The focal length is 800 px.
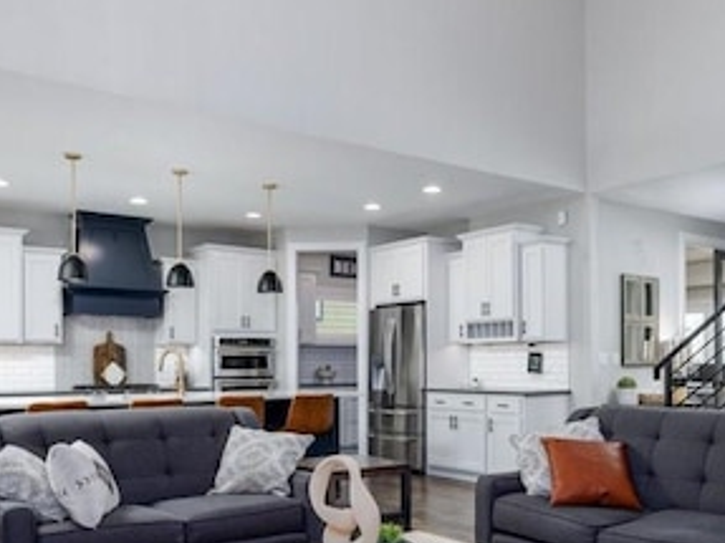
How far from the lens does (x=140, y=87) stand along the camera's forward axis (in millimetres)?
4812

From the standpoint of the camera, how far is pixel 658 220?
7725mm

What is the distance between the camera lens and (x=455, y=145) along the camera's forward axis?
20.2 feet

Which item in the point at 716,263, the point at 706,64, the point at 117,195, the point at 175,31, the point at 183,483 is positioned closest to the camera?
the point at 183,483

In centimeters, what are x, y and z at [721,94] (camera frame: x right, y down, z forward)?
(269, -131, 604)

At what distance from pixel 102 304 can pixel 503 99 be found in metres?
4.34

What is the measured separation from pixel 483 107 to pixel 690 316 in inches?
164

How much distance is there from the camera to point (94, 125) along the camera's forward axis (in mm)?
5306

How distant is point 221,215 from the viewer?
333 inches

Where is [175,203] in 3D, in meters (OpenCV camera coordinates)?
(-1.74, -0.61, 7.82)

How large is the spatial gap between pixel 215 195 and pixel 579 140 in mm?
3245

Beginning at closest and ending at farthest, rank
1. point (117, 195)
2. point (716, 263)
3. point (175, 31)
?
point (175, 31), point (117, 195), point (716, 263)

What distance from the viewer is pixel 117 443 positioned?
3964 millimetres

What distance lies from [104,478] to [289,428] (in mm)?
3797

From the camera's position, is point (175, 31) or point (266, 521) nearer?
point (266, 521)

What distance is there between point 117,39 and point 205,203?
10.2 ft

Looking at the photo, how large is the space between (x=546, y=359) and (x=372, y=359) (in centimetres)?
198

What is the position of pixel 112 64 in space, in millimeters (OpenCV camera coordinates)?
(-1374, -1123, 4734)

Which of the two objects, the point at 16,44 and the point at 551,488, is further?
the point at 16,44

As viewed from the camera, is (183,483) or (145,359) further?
(145,359)

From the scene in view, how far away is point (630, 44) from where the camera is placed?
6.78 metres

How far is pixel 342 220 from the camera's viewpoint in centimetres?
848

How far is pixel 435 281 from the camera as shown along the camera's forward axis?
8.13 metres
